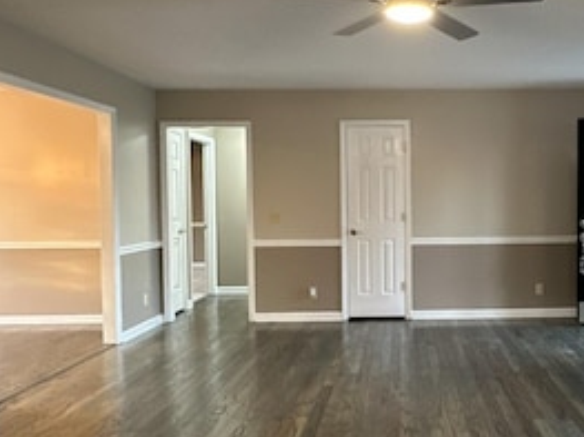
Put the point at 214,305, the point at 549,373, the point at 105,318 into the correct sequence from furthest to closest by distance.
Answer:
the point at 214,305 > the point at 105,318 > the point at 549,373

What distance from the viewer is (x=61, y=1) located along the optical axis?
13.1 feet

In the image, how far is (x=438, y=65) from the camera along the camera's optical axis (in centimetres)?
529

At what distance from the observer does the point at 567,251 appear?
626cm

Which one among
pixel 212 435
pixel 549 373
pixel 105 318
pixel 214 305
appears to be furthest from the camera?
pixel 214 305

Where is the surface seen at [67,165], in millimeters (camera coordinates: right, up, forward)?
(-2094, 517, 6827)

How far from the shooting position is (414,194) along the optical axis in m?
6.53

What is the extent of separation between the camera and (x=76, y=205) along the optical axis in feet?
22.5

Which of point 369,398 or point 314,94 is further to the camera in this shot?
point 314,94

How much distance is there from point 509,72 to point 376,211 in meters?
1.99

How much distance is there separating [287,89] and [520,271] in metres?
3.07

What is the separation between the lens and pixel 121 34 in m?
4.71

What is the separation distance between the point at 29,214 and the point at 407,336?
12.9ft

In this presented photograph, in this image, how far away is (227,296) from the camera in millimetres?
8781

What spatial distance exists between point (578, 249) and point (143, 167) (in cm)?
445

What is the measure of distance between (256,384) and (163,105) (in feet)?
11.7

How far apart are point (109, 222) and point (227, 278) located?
134 inches

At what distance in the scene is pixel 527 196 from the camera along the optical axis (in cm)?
630

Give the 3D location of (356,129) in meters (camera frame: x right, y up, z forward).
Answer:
(0.72, 0.92, 6.62)

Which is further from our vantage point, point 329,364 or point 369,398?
point 329,364

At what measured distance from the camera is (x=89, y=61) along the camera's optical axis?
5.59m

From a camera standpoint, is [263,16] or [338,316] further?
[338,316]

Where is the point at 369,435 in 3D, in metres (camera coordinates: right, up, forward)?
(0.43, -1.15, 3.33)
